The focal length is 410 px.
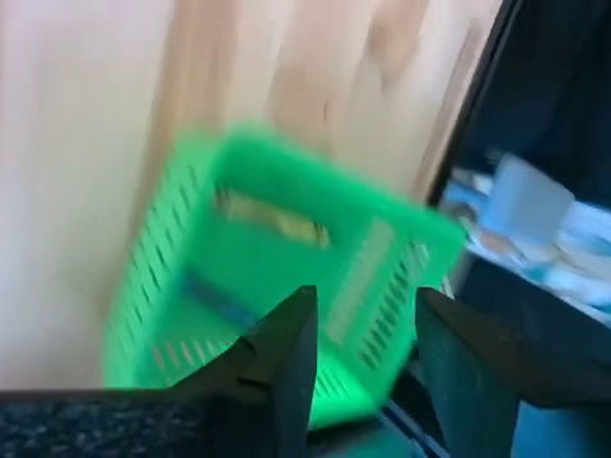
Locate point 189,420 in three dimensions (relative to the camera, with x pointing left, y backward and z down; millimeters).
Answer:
(10, -36, 16)

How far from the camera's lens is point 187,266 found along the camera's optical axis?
18.6 cm

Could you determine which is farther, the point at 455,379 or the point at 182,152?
the point at 182,152

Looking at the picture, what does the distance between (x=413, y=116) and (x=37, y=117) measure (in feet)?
0.591

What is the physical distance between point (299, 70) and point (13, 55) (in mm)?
101

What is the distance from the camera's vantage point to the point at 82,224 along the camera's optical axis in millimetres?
154

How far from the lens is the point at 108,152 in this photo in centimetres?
14.9

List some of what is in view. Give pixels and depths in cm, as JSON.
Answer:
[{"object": "yellowish crayon", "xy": [270, 218], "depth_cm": 20.1}]

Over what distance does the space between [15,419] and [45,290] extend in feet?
0.460

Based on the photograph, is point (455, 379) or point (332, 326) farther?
point (332, 326)

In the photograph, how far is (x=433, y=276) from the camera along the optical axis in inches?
8.48

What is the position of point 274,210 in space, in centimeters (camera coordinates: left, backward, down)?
(1.5, -20.0, -0.9)

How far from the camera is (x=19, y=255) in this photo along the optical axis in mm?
147

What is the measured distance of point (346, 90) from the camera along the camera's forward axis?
199mm

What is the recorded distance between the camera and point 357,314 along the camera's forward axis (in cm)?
24.3

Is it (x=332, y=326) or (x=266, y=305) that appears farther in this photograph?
(x=332, y=326)

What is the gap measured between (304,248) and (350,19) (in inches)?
4.44

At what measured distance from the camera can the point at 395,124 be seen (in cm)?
22.9
